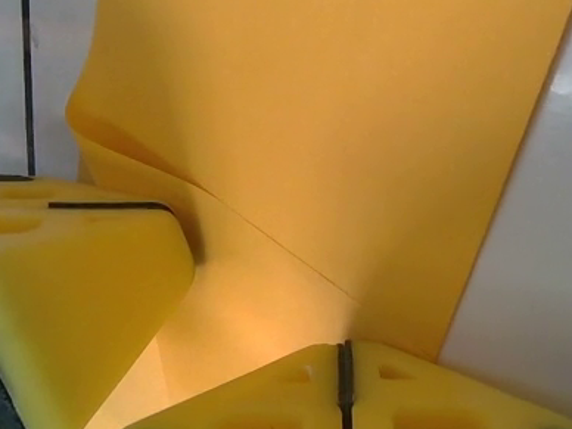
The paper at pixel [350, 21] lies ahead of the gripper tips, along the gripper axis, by 18 mm.
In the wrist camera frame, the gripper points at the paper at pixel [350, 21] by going up.
